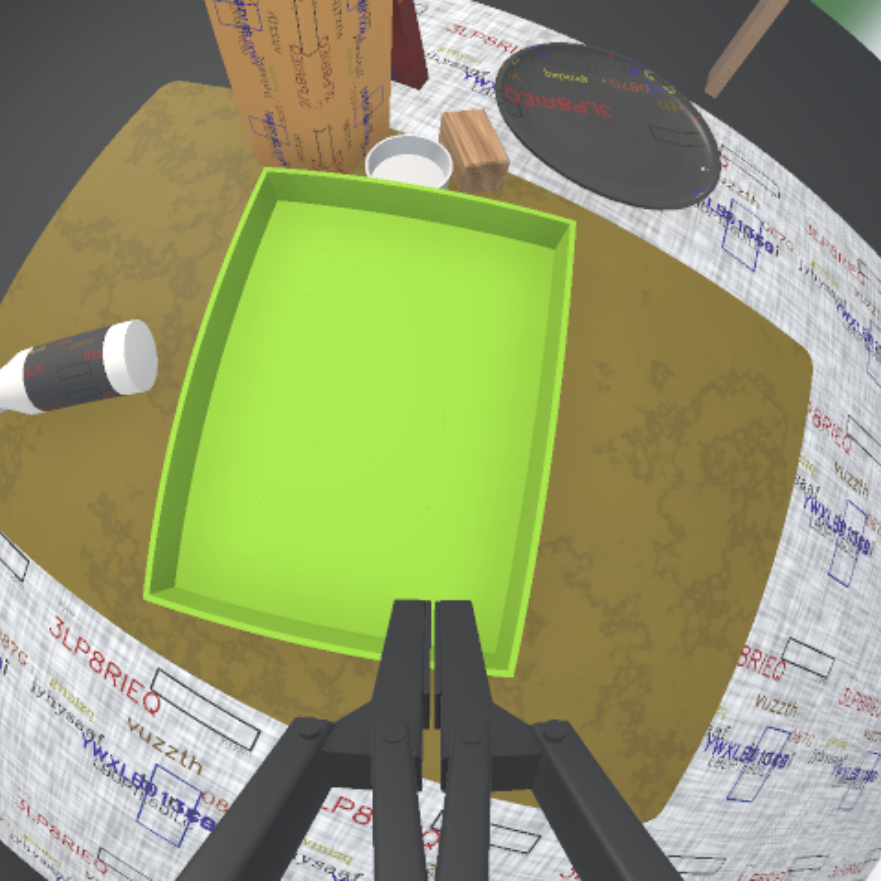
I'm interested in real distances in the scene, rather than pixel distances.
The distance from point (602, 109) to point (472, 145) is 0.164 m.
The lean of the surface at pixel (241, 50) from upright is 0°.
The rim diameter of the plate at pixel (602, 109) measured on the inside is 0.199 m.
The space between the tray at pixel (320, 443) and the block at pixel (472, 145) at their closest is 0.025 m.
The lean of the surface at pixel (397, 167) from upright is 89°.
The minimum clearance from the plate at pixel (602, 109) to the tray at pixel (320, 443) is 0.053 m.
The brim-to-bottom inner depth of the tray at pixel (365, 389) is 0.032 m.
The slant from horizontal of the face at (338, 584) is 0°.
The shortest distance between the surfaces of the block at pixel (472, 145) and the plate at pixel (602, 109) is 0.021 m.
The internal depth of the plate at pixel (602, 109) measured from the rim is 0.015 m.
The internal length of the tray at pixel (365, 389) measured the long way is 0.257 m.
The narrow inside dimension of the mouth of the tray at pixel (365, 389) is 0.192 m.
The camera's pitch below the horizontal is 80°.
